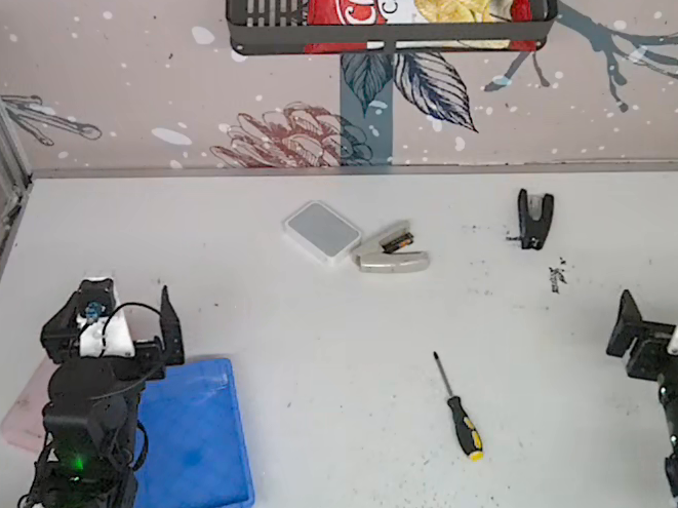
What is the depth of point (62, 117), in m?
1.194
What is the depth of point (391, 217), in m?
1.165
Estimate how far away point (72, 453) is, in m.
0.664
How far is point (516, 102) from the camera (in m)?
1.189
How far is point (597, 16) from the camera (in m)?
1.076
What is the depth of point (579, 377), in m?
1.005
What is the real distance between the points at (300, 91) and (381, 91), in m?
0.127
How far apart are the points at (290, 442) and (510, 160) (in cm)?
62.2
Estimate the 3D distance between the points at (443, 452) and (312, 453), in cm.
16.3
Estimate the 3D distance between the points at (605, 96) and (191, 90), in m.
0.654
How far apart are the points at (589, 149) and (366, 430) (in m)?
0.635
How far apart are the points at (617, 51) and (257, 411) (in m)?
0.742
